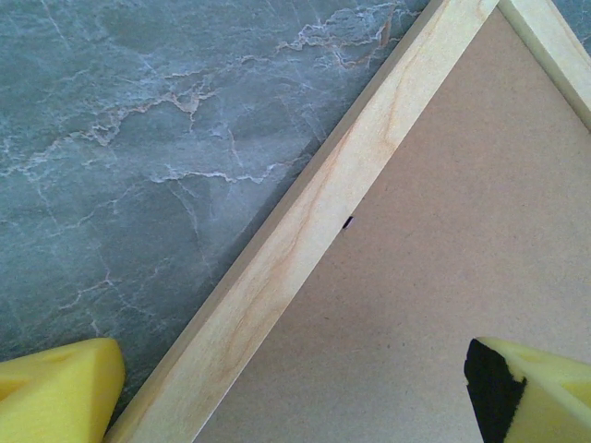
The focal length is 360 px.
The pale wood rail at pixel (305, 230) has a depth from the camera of 10.6 centimeters.
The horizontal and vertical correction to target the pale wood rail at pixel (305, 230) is 0.3 centimeters right and 2.4 centimeters up.
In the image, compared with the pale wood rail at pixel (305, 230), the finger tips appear lower.
